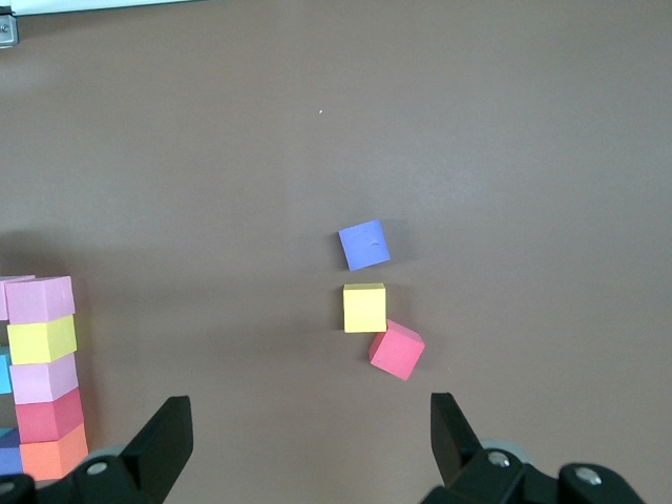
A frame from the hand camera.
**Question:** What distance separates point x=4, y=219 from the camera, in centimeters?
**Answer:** 65.7 centimeters

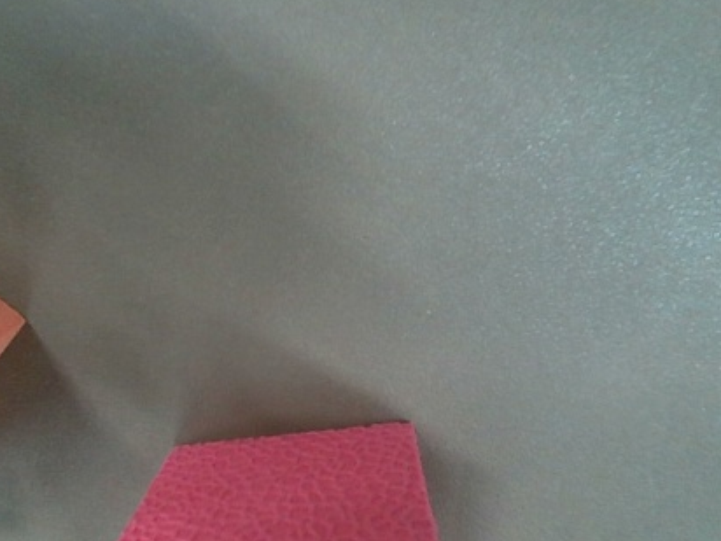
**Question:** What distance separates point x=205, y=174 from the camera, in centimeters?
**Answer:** 14.9 centimeters

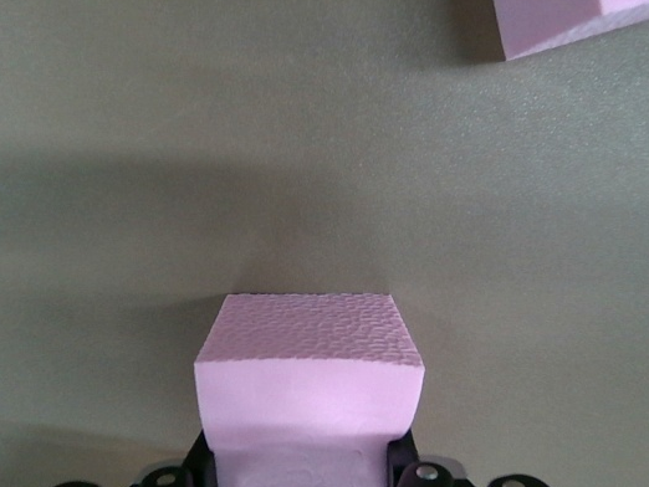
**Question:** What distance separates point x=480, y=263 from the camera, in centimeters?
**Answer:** 17.6 centimeters

